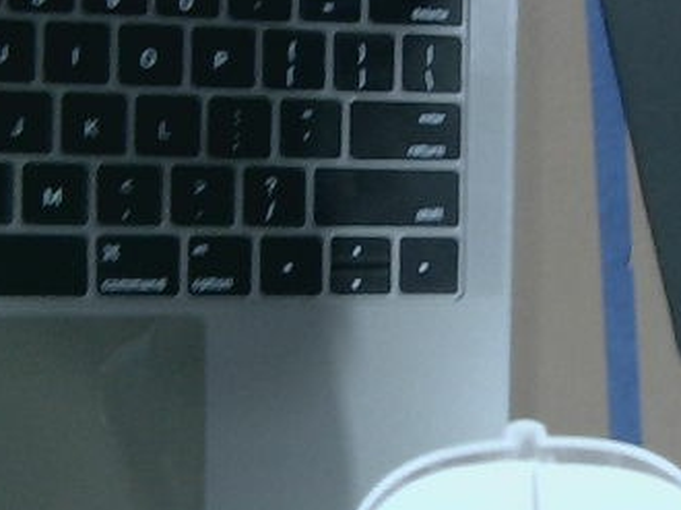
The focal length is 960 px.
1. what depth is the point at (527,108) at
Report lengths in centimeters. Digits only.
27.9
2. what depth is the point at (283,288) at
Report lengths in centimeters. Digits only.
27.5
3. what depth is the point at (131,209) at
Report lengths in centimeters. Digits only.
27.5
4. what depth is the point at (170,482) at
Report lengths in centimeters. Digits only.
28.4
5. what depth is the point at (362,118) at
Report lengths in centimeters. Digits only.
27.1
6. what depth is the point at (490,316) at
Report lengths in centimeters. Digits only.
27.6
